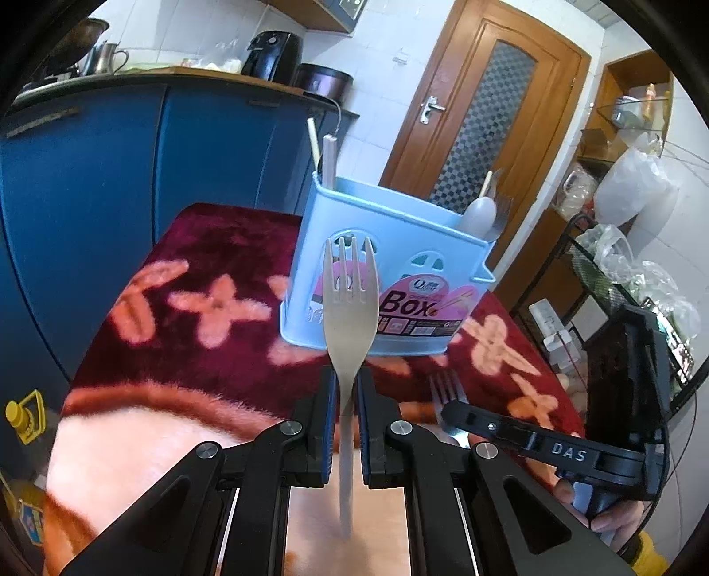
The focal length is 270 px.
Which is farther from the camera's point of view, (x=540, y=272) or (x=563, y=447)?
(x=540, y=272)

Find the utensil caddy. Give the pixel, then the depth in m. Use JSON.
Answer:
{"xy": [390, 275], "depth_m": 0.205}

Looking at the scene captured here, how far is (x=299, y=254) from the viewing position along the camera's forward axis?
0.205 metres

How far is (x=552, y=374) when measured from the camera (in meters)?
0.333

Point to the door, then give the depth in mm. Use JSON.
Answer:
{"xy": [483, 111], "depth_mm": 1076}

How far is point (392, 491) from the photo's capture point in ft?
0.497

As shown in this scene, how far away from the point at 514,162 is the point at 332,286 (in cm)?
159.3

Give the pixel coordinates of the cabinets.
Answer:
(133, 146)

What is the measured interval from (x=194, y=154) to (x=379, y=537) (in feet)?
2.557

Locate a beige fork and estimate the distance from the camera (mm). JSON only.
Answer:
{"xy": [350, 306], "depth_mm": 124}

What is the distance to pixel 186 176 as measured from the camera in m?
0.552

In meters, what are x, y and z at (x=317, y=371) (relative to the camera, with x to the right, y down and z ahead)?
(-0.026, 0.057, 0.221)

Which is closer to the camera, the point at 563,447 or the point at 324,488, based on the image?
the point at 563,447

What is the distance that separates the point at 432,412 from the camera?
21.8 cm

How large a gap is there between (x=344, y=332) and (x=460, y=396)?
0.176 metres

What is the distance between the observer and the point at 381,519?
0.134 meters

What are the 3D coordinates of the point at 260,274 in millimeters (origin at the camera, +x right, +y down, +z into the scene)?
(-103, -34, 304)

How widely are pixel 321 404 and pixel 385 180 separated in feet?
5.152

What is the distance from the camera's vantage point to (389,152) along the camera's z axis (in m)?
1.392

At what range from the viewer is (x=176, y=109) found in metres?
0.392

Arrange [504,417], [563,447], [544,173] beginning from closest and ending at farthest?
1. [563,447]
2. [504,417]
3. [544,173]
